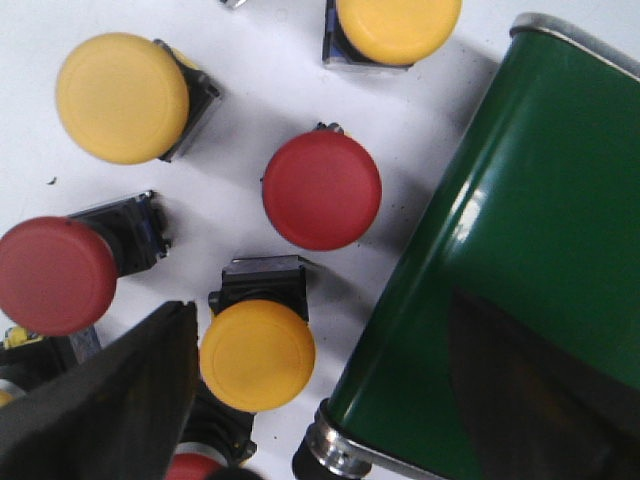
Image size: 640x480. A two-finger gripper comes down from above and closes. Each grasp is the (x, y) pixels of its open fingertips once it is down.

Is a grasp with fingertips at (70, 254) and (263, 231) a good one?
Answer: No

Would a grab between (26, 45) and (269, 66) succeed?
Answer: Yes

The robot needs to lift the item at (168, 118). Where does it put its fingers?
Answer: [[139, 188], [157, 13]]

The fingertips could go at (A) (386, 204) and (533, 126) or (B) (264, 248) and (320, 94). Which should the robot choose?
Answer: B

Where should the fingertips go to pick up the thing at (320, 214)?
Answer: [[243, 216], [392, 146]]

